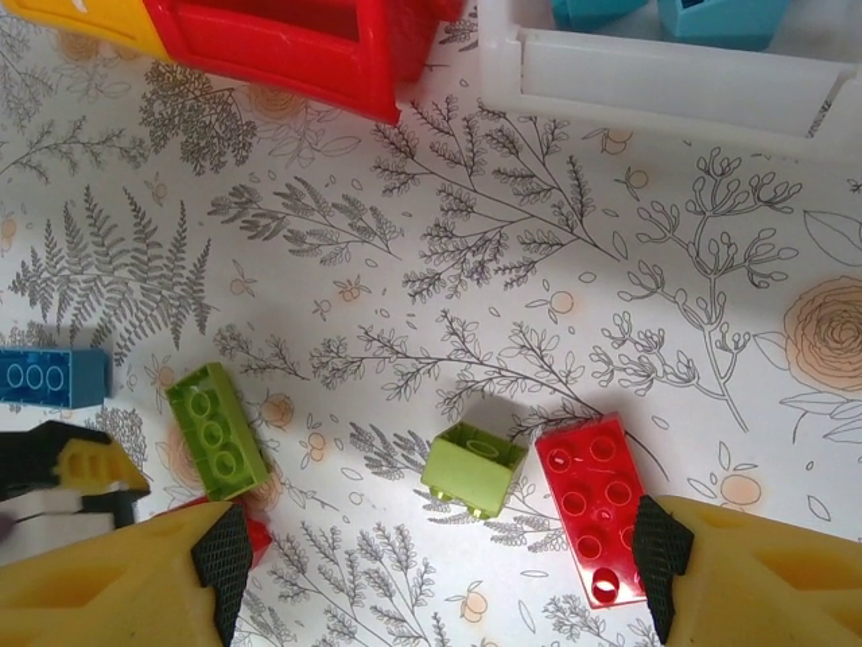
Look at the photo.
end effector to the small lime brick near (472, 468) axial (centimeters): 8.1
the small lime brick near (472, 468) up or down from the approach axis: down
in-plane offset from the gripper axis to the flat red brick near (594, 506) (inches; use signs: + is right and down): [2.2, 2.7]
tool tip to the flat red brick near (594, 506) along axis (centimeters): 7.3
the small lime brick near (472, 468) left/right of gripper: right
